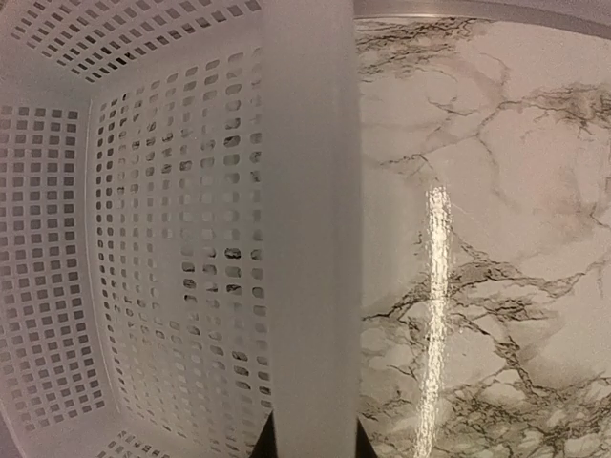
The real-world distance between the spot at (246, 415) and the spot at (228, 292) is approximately 92 mm.
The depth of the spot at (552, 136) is 171 mm.
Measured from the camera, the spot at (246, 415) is 204 mm away.
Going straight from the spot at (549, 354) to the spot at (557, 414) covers 52 mm.
